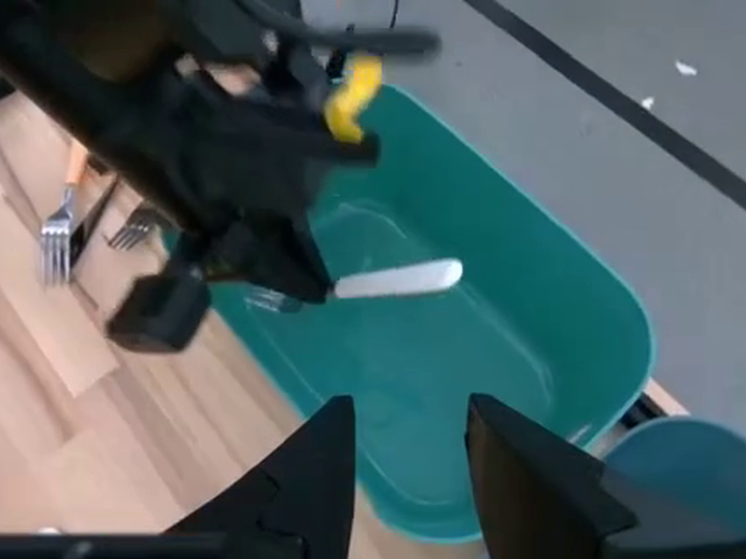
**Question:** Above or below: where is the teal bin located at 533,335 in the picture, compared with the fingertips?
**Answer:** In the picture, the teal bin located at 533,335 is above the fingertips.

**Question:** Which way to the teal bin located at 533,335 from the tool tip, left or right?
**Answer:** It's right for the teal bin located at 533,335.

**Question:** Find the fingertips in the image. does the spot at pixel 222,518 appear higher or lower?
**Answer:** The spot at pixel 222,518 is lower in the image.

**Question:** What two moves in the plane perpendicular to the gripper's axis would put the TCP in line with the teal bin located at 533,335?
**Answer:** You'd move 112 millimetres right and 100 millimetres down.

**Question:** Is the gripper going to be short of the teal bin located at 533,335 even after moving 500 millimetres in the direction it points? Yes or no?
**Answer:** No.

